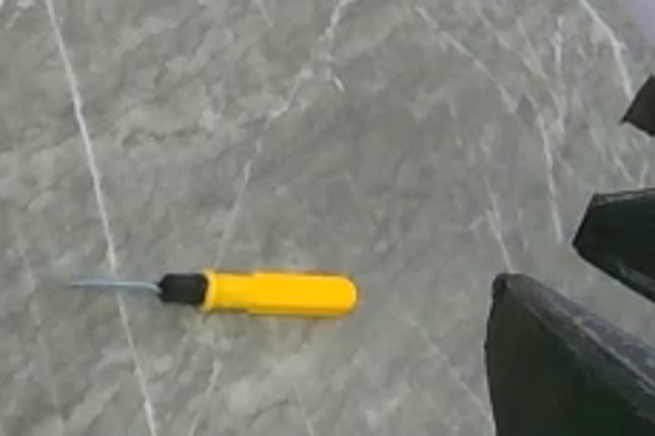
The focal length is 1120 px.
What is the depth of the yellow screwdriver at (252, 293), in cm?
53.7
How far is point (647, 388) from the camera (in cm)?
10.1
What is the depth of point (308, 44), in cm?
61.1
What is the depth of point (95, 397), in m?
0.467
